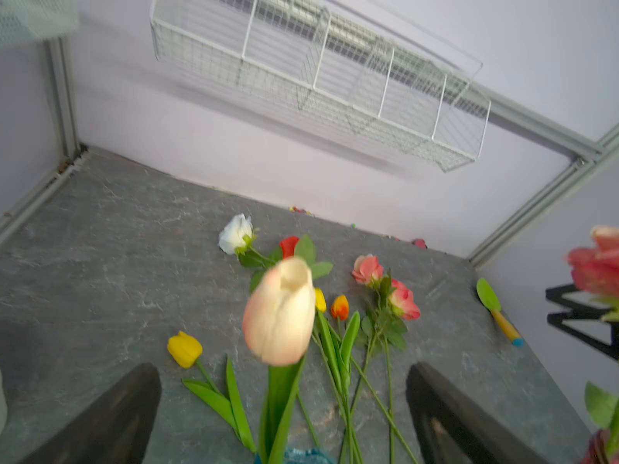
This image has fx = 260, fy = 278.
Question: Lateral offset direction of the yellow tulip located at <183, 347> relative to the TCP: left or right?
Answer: Left

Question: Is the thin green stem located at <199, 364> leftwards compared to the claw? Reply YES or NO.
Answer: YES

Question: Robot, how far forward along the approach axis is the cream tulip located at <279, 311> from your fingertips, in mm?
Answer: 17mm

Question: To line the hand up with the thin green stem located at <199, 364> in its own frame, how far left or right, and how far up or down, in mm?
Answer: 107mm to the left / 224mm down

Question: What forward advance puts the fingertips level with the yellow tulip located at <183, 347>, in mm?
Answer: 179mm

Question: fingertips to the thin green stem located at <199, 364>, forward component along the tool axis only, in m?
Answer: 0.174m

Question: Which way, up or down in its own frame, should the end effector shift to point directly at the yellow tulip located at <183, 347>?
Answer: Down

